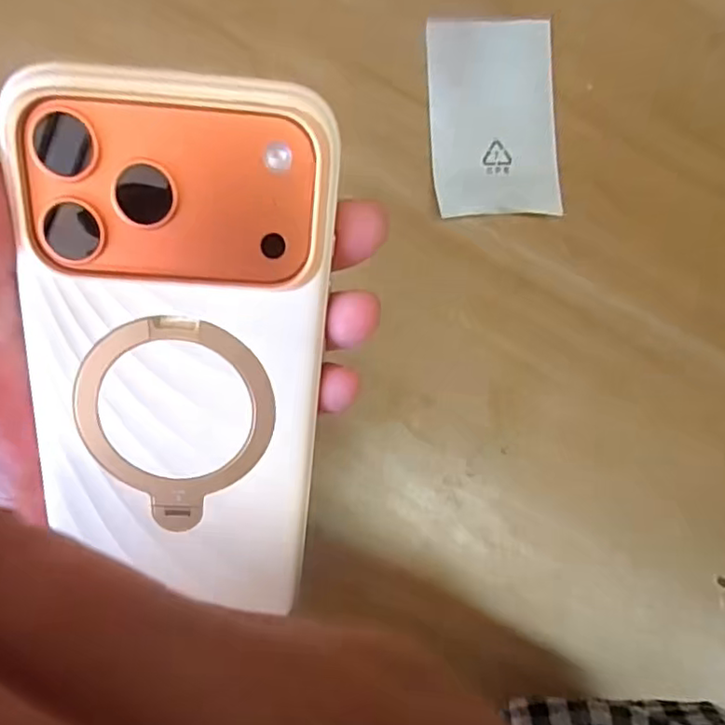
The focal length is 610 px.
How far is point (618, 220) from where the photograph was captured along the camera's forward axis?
0.29m

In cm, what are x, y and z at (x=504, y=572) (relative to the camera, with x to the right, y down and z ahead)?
(6.0, 9.2, 26.0)

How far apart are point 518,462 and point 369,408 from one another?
0.07 metres

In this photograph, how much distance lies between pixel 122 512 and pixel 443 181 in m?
0.20

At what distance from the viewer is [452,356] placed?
0.27 m

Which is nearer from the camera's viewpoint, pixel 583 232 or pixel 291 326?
pixel 291 326

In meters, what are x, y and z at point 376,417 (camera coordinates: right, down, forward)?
(0.005, 0.025, 0.265)

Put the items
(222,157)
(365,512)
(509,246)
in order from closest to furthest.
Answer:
(222,157) → (365,512) → (509,246)

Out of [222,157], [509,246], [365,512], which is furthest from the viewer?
[509,246]

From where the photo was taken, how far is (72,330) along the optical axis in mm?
152

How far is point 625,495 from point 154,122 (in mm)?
245

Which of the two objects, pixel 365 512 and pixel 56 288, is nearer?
pixel 56 288

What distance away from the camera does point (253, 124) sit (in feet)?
0.48

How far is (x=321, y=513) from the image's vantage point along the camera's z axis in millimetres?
250

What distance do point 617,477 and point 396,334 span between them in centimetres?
11.9

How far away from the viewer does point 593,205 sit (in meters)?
0.29

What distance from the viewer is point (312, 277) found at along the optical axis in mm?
158

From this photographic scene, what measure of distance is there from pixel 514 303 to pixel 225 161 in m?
0.16

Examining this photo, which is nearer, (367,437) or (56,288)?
(56,288)

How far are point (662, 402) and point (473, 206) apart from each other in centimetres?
12.1

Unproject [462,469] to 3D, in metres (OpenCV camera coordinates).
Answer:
(0.042, 0.048, 0.266)

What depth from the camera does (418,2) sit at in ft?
0.95

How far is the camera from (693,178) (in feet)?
1.00
